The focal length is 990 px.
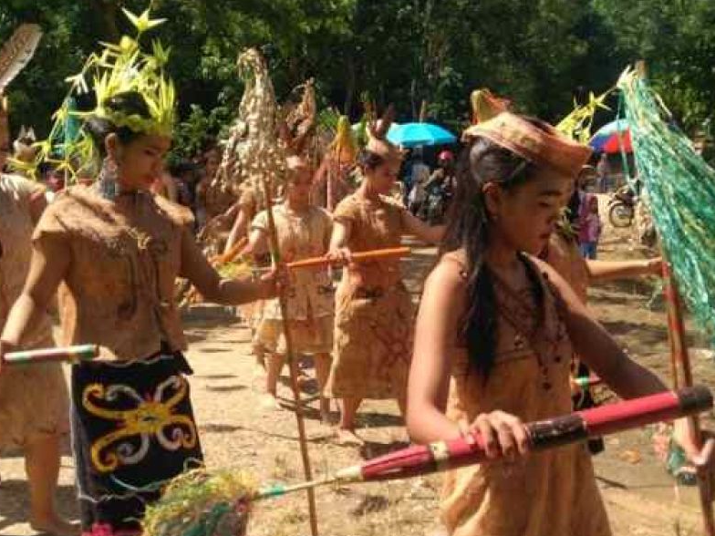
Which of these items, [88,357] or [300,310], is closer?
[88,357]

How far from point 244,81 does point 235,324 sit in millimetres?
7229

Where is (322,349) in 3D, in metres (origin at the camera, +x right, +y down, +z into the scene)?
(-0.26, 0.61, 7.36)

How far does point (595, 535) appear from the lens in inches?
103

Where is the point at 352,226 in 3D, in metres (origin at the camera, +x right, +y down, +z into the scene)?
(-0.03, -0.26, 6.18)

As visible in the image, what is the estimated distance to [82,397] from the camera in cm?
378

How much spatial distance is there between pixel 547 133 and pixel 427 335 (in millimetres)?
609

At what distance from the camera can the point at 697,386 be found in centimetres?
230

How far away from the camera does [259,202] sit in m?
5.52

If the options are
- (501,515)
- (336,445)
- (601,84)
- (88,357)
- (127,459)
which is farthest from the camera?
(601,84)

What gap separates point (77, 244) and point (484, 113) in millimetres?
1931

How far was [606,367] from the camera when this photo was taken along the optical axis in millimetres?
2757

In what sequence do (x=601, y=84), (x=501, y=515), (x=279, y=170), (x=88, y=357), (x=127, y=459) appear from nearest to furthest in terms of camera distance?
(x=501, y=515), (x=88, y=357), (x=127, y=459), (x=279, y=170), (x=601, y=84)

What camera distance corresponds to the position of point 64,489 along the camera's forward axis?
5.85 meters

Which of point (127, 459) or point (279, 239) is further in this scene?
point (279, 239)

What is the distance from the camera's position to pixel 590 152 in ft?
8.68

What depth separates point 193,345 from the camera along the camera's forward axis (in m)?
10.6

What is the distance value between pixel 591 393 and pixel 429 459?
10.1 feet

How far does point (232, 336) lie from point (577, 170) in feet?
28.9

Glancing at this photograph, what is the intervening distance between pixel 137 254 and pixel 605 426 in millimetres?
2116

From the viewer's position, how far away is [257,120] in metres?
4.73

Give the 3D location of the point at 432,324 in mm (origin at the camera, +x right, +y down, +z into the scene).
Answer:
(190, 141, 2483)

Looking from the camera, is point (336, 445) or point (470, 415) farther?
point (336, 445)
